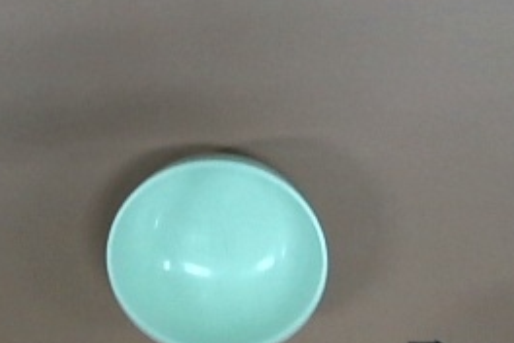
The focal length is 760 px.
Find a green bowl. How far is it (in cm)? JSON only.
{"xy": [217, 250], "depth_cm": 50.3}
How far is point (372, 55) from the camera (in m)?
0.465
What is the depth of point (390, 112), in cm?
47.6
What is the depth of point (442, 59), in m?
0.464
